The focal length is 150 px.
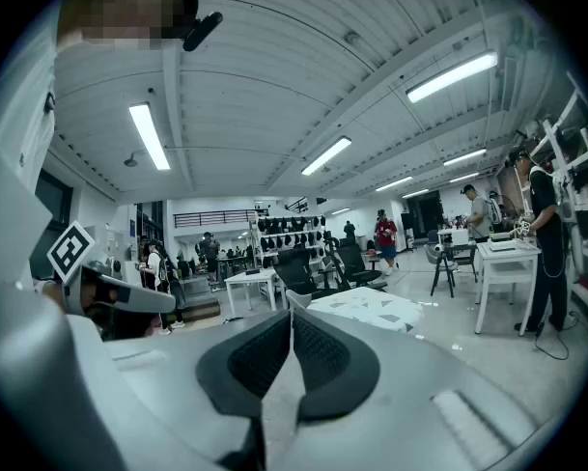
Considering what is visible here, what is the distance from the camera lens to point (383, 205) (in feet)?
15.797

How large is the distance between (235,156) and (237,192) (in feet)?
4.187

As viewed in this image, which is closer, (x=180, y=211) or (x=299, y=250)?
(x=299, y=250)

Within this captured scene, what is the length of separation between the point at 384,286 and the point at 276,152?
268.6 centimetres

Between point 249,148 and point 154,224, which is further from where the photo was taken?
point 154,224

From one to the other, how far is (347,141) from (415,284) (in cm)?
287.2

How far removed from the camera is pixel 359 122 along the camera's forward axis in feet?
6.265

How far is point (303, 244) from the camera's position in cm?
326.9

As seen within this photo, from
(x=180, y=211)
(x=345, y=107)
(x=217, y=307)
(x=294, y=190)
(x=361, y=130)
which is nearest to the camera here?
(x=345, y=107)

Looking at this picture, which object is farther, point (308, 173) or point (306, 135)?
point (308, 173)

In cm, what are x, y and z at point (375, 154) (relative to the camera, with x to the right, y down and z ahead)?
(191.3, -189.4, 295.4)

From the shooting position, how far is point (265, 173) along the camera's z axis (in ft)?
10.516

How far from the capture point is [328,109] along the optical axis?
1647mm

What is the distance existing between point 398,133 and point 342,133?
119.9 centimetres

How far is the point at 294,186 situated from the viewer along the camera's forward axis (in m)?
4.311

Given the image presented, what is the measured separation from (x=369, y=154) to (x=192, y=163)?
3.733m

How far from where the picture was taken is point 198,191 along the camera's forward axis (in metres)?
2.991

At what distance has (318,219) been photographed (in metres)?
3.923

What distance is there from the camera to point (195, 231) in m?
5.388

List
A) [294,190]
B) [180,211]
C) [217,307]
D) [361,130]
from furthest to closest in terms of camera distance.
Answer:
1. [180,211]
2. [294,190]
3. [217,307]
4. [361,130]

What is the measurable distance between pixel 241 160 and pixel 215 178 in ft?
2.741

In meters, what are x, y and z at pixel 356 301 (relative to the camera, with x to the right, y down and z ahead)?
(0.419, 0.439, 0.884)

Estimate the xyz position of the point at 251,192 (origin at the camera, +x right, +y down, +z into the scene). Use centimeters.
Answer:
(-112.4, -114.5, 370.7)
